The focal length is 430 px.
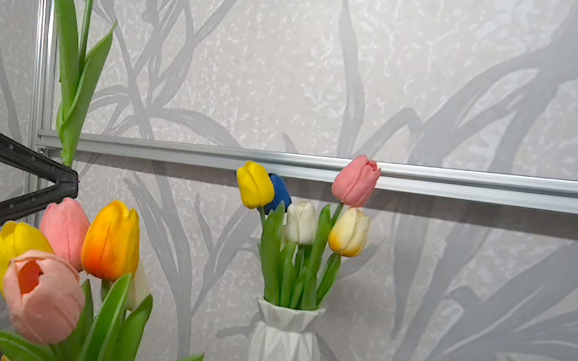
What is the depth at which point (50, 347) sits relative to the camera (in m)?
0.194

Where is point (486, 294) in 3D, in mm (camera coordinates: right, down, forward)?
(212, 125, 565)

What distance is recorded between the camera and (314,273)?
469mm

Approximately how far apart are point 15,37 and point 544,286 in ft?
2.910

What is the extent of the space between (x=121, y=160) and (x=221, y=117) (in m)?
0.210

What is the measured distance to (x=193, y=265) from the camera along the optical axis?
0.696 m

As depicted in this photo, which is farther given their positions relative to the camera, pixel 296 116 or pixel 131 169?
pixel 131 169

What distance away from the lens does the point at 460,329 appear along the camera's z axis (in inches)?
22.44

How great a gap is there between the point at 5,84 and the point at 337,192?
67.2 centimetres

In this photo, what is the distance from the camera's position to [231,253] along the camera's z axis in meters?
0.674

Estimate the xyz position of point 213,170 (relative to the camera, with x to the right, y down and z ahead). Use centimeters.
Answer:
(-12.1, -1.5, 69.3)

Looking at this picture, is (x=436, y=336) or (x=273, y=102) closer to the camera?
(x=436, y=336)

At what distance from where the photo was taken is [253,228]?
2.181ft

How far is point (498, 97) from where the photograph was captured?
1.893 feet

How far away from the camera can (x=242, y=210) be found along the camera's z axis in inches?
26.48

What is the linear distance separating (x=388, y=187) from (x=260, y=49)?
0.879ft

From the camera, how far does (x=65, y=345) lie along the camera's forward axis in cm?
19.9

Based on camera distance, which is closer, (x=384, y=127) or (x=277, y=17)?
(x=384, y=127)

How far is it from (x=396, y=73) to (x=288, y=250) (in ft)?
0.867

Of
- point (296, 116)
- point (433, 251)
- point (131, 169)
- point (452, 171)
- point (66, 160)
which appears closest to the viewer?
point (66, 160)

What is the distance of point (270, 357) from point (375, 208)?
0.242 m

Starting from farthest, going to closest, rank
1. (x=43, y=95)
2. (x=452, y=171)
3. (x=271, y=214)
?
(x=43, y=95), (x=452, y=171), (x=271, y=214)

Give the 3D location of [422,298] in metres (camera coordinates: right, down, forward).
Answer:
(0.153, 0.138, 0.586)
